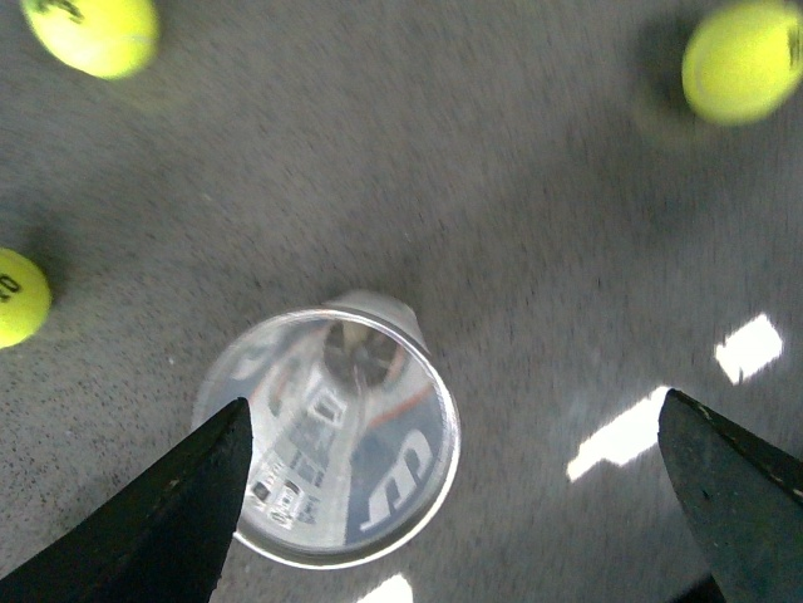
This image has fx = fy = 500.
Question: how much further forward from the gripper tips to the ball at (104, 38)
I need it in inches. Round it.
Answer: 10 inches forward.

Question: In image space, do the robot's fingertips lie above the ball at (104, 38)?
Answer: No.

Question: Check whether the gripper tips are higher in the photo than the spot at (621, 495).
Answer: Yes.

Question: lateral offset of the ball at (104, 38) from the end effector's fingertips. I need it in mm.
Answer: Probably 186 millimeters left.

